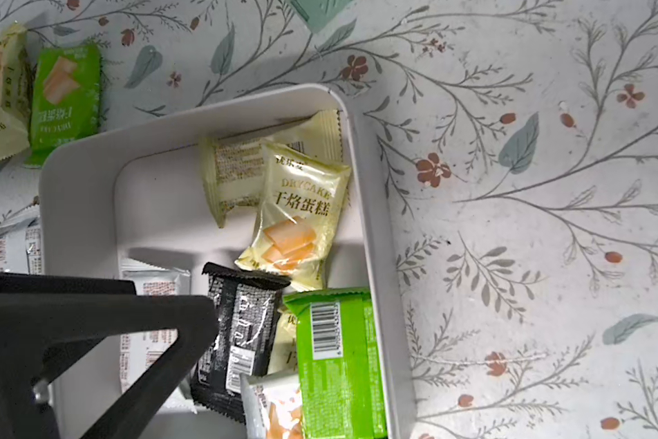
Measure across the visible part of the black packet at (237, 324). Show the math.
Actual size ≈ 8.0 cm
Opposite edges: (221, 414), (247, 271)
Size in the image = √((247 − 221)² + (414 − 271)²) = 145 px
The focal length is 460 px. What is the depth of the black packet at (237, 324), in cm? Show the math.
Depth = focal length × actual size / size in the image = 460 × 8.0 / 145 = 25.4 cm
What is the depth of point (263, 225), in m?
0.263
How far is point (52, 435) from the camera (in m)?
0.136
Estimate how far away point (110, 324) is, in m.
0.158
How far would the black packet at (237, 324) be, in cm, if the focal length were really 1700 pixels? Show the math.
Depth = focal length × actual size / size in the image = 1700 × 8.0 / 145 = 93.8 cm
